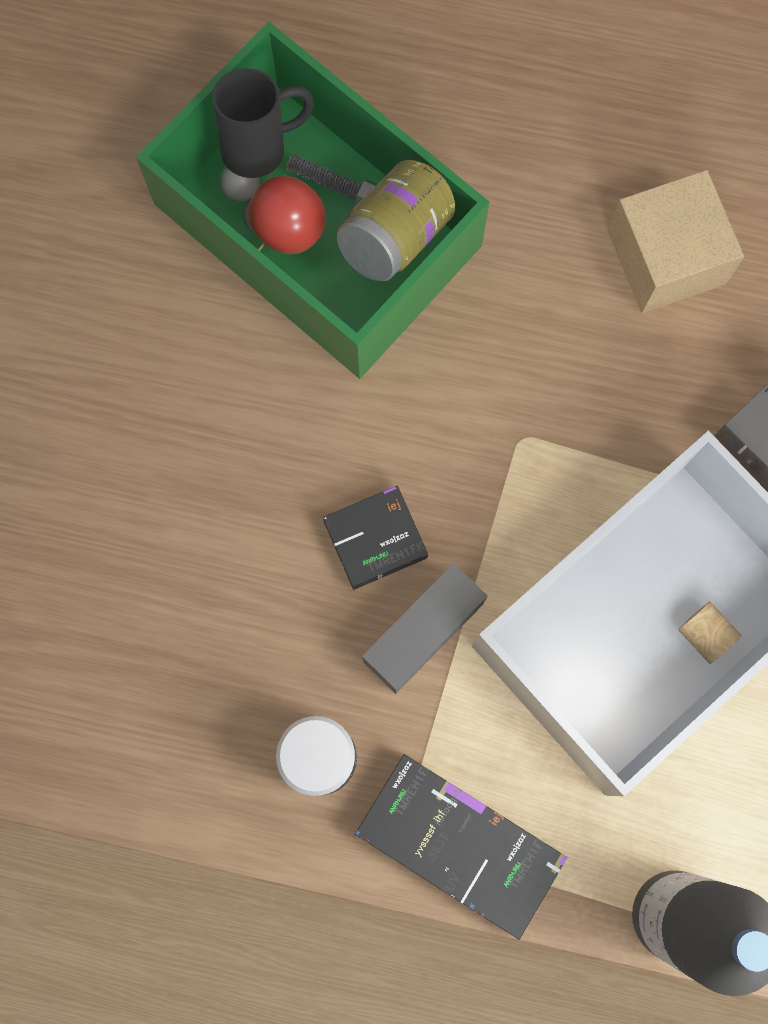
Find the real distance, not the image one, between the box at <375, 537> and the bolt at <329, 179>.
0.40 metres
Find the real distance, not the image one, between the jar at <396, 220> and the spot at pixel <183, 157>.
0.27 metres
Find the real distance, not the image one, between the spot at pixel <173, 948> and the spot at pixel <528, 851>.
1.07 metres
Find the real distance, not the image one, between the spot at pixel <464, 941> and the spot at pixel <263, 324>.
1.18 metres
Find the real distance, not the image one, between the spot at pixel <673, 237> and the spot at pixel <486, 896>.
0.69 metres
